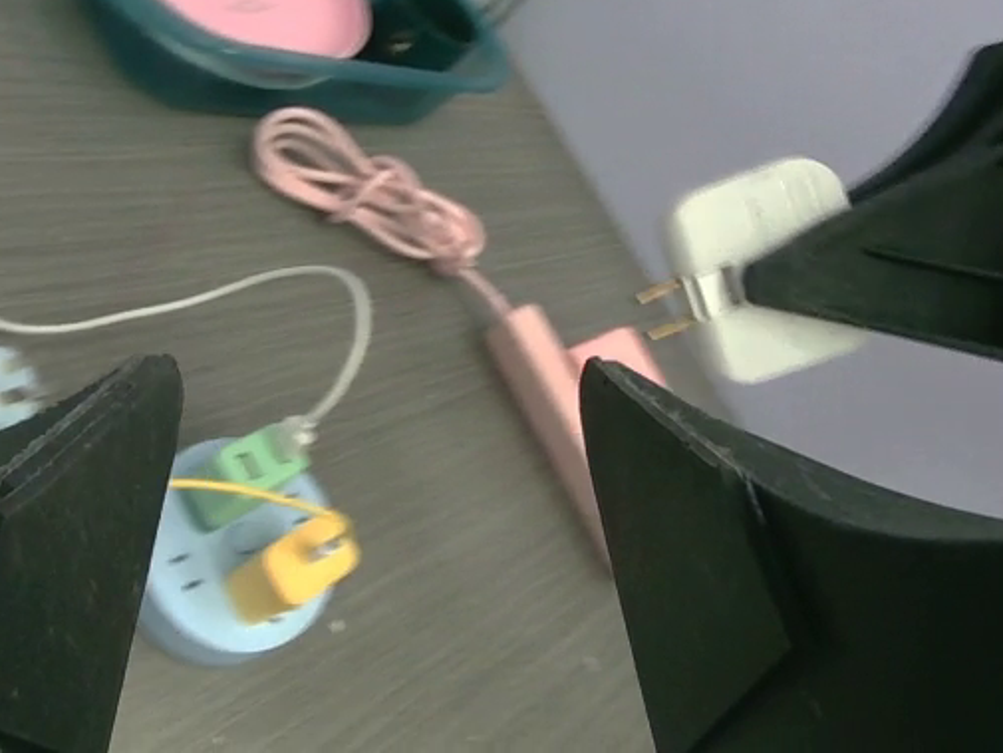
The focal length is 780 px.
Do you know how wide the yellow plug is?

27 mm

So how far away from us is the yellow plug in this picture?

326 mm

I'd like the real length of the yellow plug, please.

58 mm

